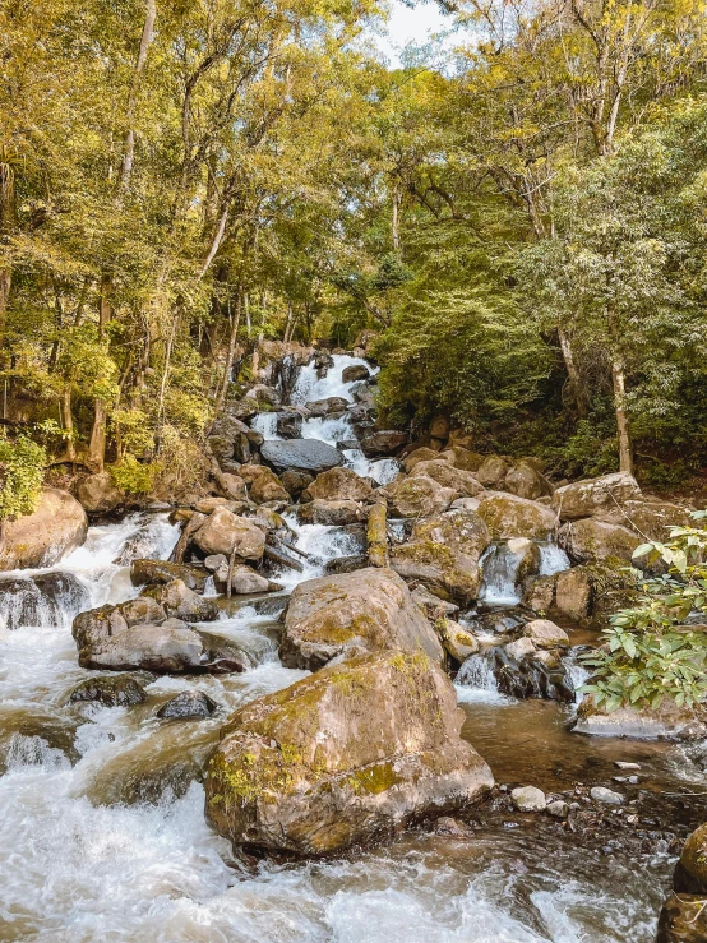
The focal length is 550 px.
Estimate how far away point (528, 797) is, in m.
5.42
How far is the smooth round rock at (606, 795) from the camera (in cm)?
548.4
